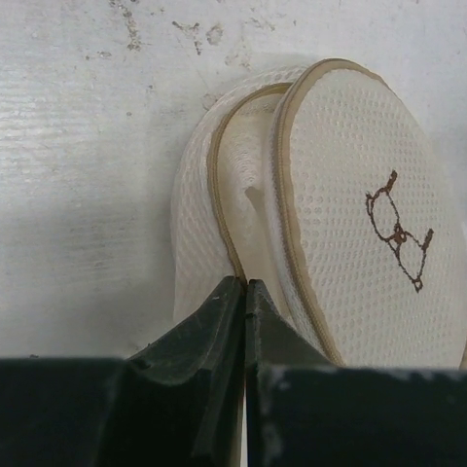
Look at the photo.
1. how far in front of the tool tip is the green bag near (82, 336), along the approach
no green bag visible
2. Can you see the bag? Answer yes or no.
yes
